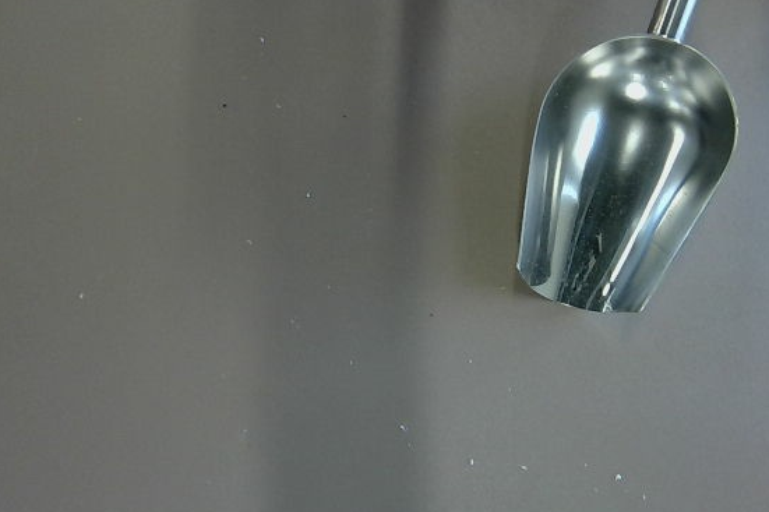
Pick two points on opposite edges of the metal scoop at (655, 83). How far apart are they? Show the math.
Physical size ≈ 8.0 cm
Edge pixels: (589, 50), (736, 124)
Apparent size = √((736 - 589)² + (124 - 50)²) = 165 px
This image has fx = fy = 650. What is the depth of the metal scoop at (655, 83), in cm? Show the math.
Distance from the camera = focal length · physical size / apparent size = 650 · 8.0 / 165 = 31.5 cm
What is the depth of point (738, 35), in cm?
35.8
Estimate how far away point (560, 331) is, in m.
0.358
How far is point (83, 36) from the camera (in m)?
0.375
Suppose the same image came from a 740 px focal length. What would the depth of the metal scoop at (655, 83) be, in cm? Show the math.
Distance from the camera = focal length · physical size / apparent size = 740 · 8.0 / 165 = 35.9 cm
